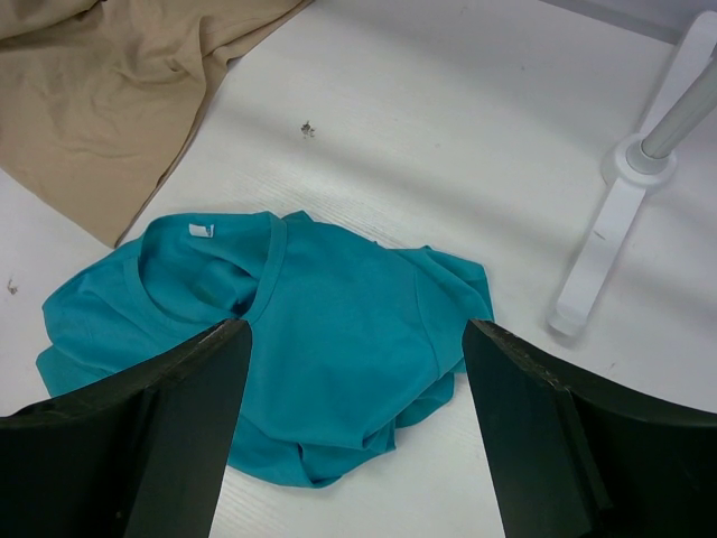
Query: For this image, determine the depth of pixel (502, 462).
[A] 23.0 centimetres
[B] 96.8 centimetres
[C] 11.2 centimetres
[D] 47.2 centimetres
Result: C
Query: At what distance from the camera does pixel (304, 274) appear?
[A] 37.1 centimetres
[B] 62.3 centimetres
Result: A
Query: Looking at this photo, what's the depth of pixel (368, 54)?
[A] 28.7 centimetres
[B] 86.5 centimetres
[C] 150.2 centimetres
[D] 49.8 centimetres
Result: D
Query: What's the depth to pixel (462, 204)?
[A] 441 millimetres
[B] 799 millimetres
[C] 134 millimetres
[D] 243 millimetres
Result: A
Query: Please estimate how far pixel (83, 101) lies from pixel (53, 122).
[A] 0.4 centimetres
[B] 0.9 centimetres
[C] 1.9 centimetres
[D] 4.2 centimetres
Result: D
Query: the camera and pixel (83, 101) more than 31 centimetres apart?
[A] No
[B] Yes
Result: B
